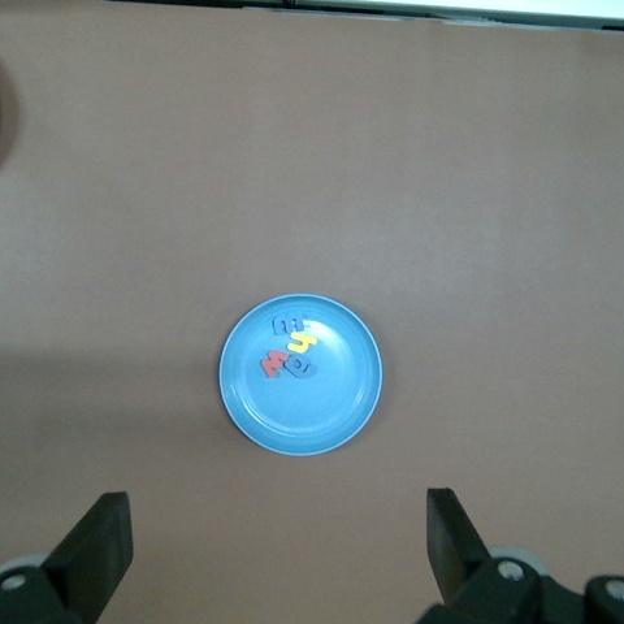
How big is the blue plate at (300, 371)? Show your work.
Real size: about 19.6 cm
Edge pixels: (220, 374), (381, 374)
Size in the image = 381 - 220 = 161 px
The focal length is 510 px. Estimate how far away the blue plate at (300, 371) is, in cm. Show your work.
Distance from the camera = focal length * real size / size in the image = 510 * 19.6 / 161 = 62.1 cm
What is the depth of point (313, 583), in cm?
63.7
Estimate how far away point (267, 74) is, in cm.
62.5
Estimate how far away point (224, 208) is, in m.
0.628
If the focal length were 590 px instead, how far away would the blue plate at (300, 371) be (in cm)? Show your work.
Distance from the camera = focal length * real size / size in the image = 590 * 19.6 / 161 = 71.8 cm
